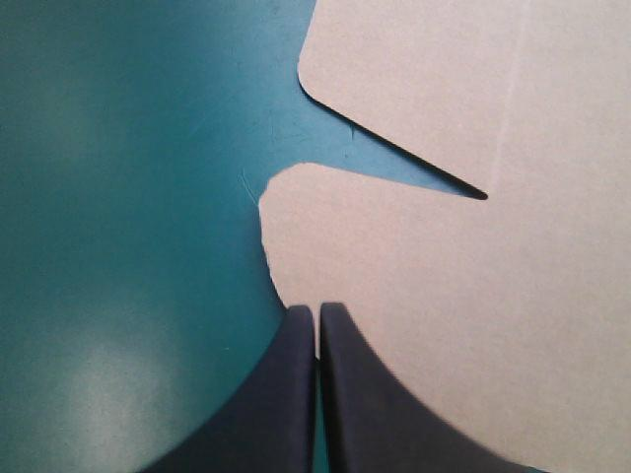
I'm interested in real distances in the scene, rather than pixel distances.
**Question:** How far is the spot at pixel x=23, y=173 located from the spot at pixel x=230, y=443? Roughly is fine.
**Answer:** Estimated: 0.20 m.

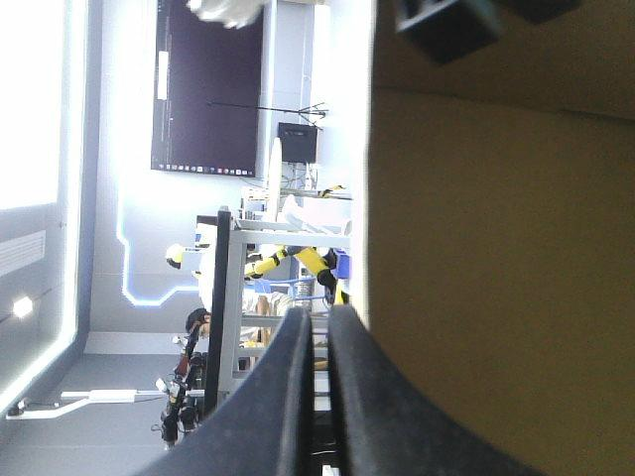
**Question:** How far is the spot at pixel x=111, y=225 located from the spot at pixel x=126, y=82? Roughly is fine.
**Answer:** Estimated: 1.57 m.

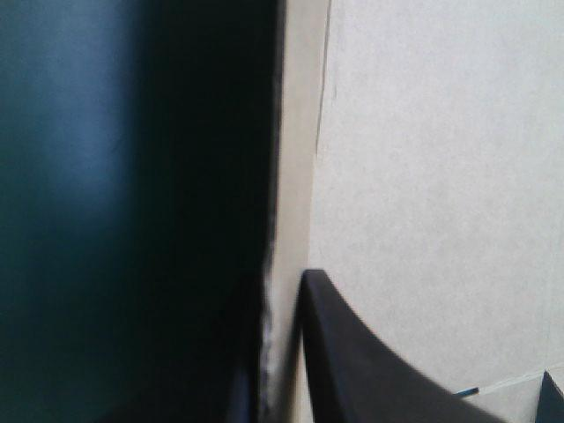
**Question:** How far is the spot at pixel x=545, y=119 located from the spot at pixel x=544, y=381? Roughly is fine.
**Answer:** Estimated: 0.16 m.

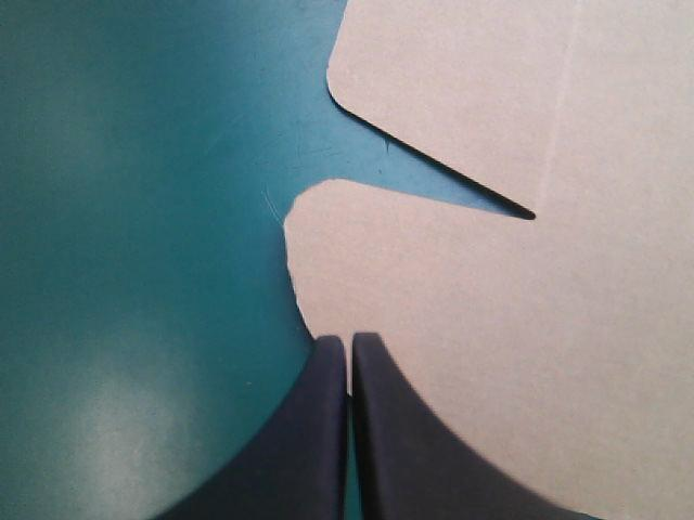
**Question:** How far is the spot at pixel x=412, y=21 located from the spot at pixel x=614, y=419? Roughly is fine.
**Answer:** Estimated: 0.18 m.

